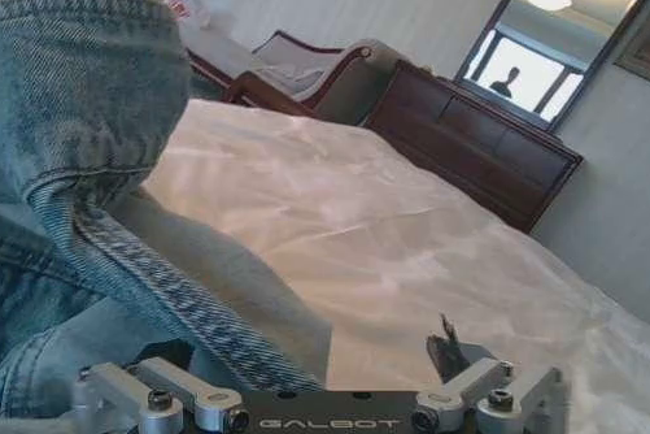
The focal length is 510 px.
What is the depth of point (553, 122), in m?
3.017
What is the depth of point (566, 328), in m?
0.889
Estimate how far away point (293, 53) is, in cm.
374.4
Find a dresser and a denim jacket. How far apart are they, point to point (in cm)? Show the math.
Dresser: at (514, 166), depth ≈ 274.5 cm
Denim jacket: at (29, 109), depth ≈ 20.8 cm
Gap in the image plane ≈ 137.2 cm
Depth gap = 274.5 − 20.8 = 253.7 cm
Total distance = √(gap in the image plane² + depth gap²) = √(137.2² + 253.7²) = 288.4 cm
